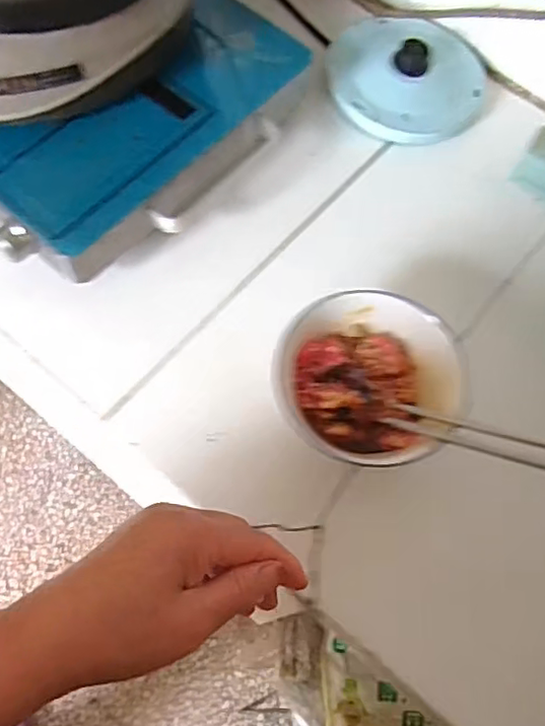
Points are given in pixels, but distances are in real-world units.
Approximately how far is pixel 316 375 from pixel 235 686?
3.211 ft

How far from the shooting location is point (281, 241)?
20.89 inches

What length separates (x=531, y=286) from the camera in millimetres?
550

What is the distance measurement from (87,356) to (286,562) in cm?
24.4

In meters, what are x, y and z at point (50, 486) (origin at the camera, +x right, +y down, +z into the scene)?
(-0.488, 0.272, 1.338)

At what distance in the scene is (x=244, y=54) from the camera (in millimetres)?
522

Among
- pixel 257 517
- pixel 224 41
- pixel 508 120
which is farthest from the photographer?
pixel 508 120

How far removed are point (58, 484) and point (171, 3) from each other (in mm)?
1105

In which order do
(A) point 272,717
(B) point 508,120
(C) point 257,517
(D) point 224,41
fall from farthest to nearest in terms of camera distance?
(A) point 272,717 → (B) point 508,120 → (D) point 224,41 → (C) point 257,517

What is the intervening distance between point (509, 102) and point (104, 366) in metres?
0.46

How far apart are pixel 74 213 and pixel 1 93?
0.09 metres

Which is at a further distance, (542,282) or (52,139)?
(542,282)

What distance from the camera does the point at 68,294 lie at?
49.0 centimetres

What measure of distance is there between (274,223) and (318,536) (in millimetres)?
267

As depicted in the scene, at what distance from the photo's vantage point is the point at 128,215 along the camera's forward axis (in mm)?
464

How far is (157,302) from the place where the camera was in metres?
0.49

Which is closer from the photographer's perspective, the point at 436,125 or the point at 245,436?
the point at 245,436

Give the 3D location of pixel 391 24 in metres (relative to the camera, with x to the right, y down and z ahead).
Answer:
(0.118, -0.337, 0.621)

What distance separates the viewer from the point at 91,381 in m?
0.46

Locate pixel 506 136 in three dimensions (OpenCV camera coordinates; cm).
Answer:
(21.5, -20.8, 56.8)

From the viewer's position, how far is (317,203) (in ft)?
1.79

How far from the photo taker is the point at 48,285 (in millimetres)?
490
